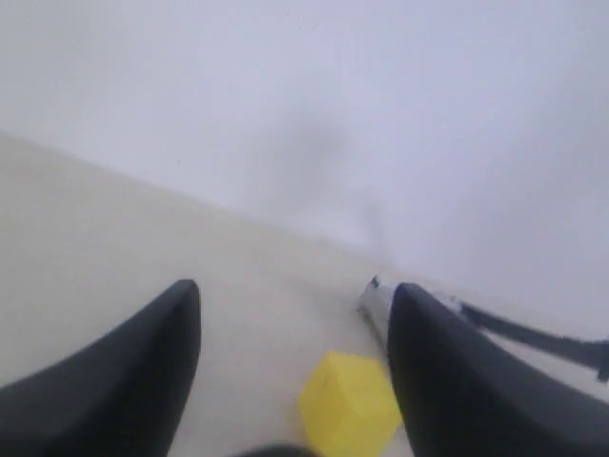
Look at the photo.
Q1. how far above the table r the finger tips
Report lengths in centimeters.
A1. The drop is 24.1 centimeters.

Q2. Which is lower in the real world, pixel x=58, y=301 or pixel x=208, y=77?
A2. Pixel x=58, y=301 is lower.

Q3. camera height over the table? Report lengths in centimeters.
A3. The camera is at 30.7 centimeters.

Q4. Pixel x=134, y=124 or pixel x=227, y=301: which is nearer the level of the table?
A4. Pixel x=227, y=301 is lower.

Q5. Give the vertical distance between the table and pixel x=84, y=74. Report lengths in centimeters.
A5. Its height is 11.9 centimeters.

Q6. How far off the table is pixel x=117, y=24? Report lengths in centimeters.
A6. Its height is 19.3 centimeters.

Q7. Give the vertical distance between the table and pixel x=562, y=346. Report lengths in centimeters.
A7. It's 11.1 centimeters up.

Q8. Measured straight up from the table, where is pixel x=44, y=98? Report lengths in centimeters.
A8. It's 7.1 centimeters up.

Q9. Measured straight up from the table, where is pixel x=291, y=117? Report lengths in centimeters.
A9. Its height is 17.5 centimeters.

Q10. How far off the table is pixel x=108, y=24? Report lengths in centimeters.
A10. Its height is 18.8 centimeters.

